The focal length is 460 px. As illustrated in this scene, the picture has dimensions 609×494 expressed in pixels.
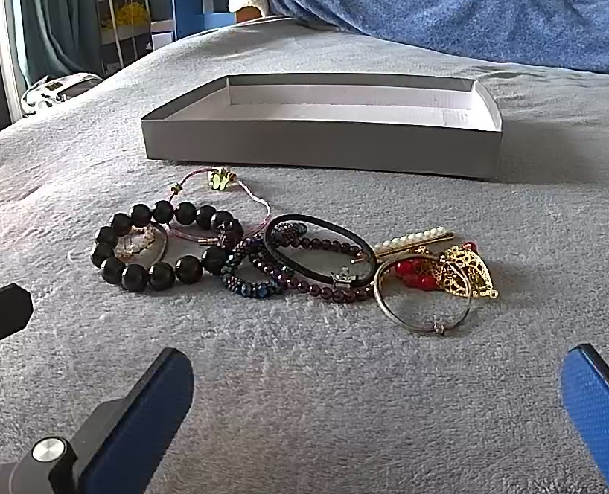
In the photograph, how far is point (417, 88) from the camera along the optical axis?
46.3 cm

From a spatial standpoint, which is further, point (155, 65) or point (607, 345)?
point (155, 65)

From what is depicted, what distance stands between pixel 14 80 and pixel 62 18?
1.173ft

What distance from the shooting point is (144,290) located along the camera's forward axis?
0.23 meters

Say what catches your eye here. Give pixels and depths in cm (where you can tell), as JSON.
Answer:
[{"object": "shallow grey tray", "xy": [318, 145], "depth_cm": 33.1}, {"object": "silver bangle", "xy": [427, 316]}, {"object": "pink cord", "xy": [228, 186]}]

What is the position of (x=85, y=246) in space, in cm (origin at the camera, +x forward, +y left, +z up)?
(27.0, 14.1, -0.1)

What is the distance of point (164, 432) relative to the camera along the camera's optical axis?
0.10 m

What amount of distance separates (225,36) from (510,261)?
2.662ft

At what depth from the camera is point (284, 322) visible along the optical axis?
20.0 cm

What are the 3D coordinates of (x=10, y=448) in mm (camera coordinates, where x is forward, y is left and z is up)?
(139, 117, -78)

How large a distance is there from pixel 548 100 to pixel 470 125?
0.20 m

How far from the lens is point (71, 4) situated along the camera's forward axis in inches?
68.29

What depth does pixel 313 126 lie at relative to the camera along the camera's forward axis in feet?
1.06

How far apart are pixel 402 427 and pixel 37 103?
5.916ft

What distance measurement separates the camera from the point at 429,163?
317 mm

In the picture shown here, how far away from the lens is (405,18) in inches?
37.57

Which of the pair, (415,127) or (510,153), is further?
(510,153)

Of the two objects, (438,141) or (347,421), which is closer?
(347,421)
